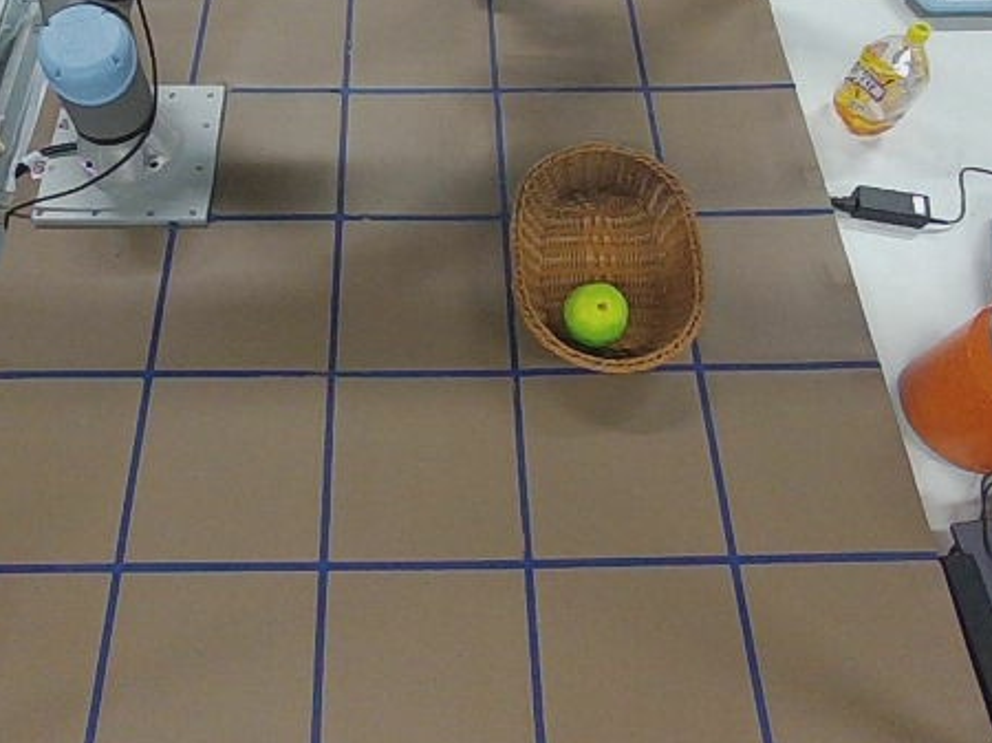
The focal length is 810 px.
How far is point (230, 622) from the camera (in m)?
0.92
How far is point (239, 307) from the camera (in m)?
1.11
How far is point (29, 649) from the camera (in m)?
0.91
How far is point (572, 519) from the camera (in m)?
0.97
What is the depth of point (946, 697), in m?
0.87
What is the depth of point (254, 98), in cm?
129.5
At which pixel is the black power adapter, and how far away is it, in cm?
(865, 201), 126.0 cm
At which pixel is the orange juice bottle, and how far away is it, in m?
(882, 80), 1.261 m
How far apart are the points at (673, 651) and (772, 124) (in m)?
0.78
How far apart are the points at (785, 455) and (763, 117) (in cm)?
53.6
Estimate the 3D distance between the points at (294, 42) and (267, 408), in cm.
63.4
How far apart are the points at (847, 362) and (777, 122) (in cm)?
40.0
